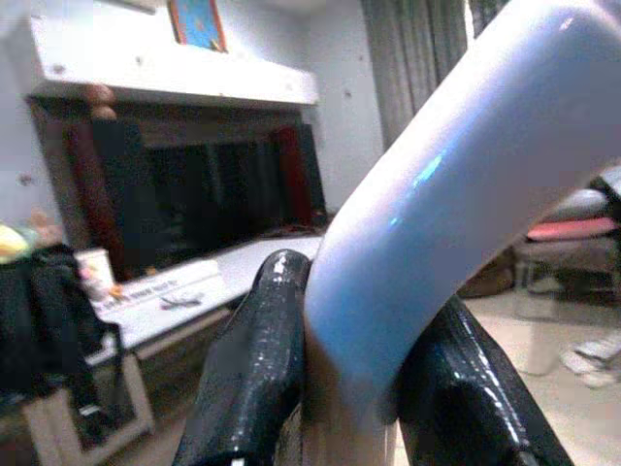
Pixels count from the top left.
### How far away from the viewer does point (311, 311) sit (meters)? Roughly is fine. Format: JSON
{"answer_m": 0.07}

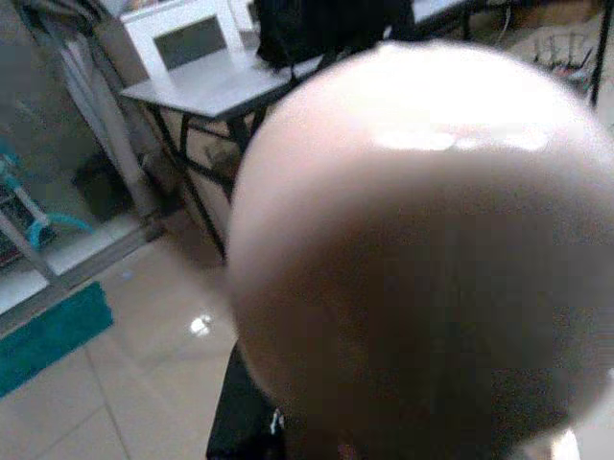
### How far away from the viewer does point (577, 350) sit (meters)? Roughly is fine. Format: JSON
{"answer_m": 0.06}

